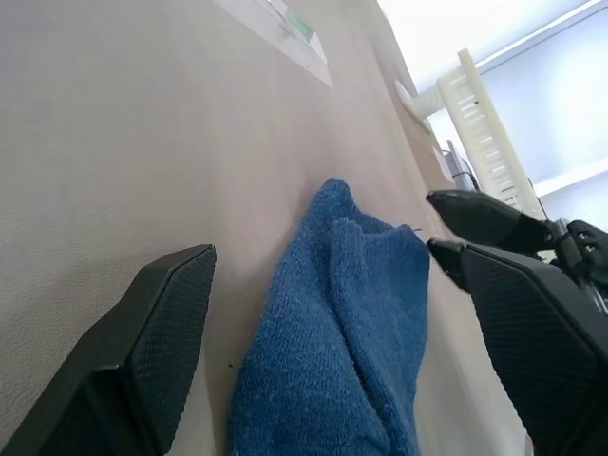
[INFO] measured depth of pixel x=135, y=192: 4 in.
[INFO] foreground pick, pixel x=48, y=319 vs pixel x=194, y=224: Pixel x=48, y=319.
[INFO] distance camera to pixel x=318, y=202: 7 in.
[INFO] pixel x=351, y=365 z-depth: 4 in.
